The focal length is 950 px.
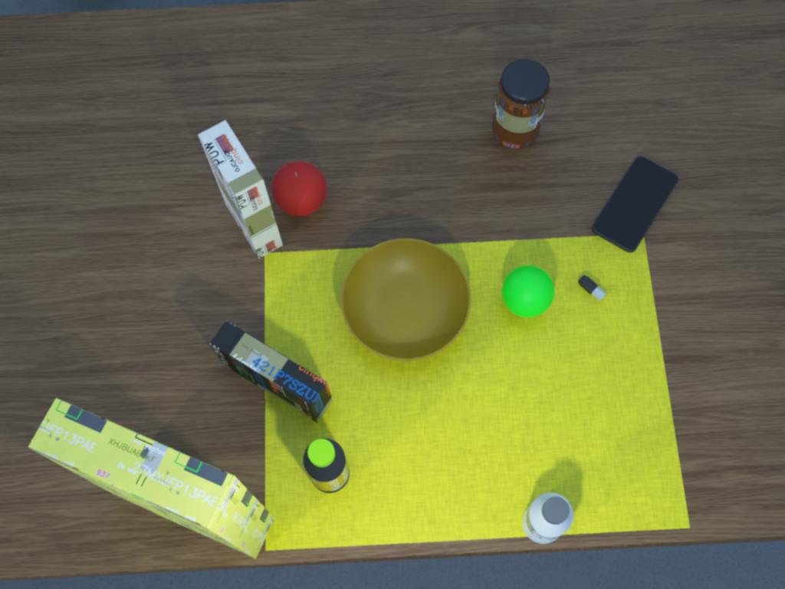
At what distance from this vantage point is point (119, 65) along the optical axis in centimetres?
143.3

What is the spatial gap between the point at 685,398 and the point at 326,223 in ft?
1.765

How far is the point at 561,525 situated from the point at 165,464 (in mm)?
460

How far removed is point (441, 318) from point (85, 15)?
0.735 meters

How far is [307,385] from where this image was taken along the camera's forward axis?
3.798 ft

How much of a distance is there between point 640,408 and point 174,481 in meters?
0.625

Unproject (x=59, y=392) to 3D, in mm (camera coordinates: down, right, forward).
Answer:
(129, -439, 1254)

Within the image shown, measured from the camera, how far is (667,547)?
200.3cm

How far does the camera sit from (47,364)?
4.160 ft

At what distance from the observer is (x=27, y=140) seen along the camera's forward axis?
1389mm

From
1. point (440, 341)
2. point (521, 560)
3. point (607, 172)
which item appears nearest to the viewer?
point (440, 341)

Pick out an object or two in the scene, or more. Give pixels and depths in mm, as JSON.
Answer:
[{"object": "ball", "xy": [527, 291], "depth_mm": 1224}, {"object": "bowl", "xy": [405, 299], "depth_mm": 1290}]

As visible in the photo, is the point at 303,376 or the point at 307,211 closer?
the point at 303,376

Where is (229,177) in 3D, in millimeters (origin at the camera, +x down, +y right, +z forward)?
(-140, -195, 1141)

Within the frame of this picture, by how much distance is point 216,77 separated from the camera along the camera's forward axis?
4.671 feet

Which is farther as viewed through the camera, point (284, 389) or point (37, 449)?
point (284, 389)

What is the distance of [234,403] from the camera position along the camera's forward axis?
124.6 centimetres

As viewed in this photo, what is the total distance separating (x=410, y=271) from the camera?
4.264 feet
